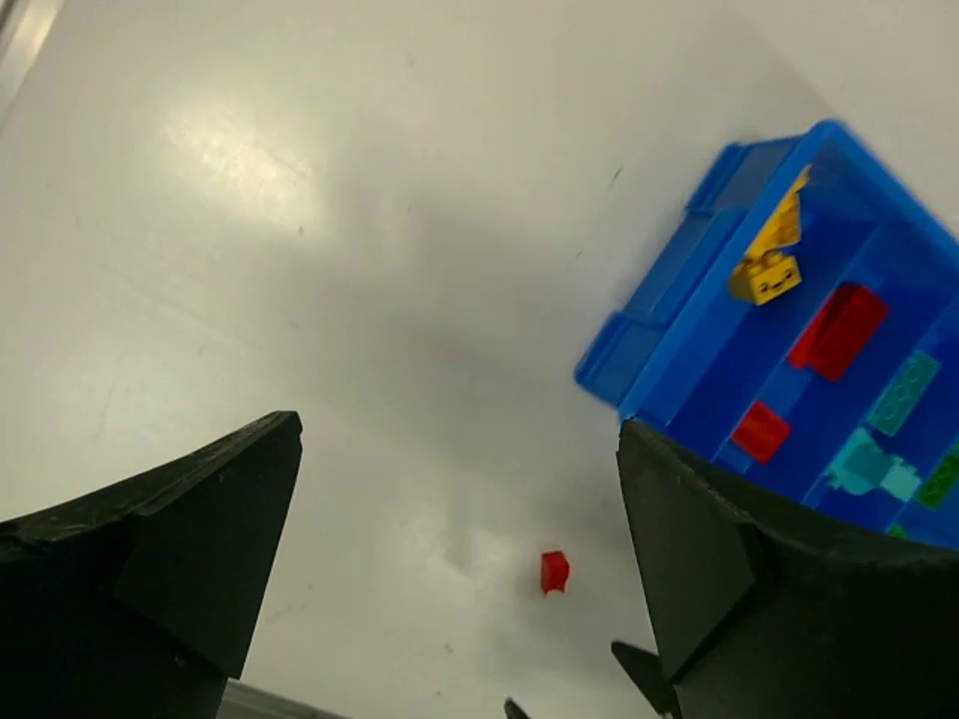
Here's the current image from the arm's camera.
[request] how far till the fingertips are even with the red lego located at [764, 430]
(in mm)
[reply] roughly 137 mm
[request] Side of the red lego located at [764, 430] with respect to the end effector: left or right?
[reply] right
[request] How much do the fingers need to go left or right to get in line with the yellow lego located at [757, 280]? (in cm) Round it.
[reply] 18 cm to the right
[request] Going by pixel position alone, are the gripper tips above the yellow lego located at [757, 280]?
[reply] no
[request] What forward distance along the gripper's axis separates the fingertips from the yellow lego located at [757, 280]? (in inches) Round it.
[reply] roughly 8 in
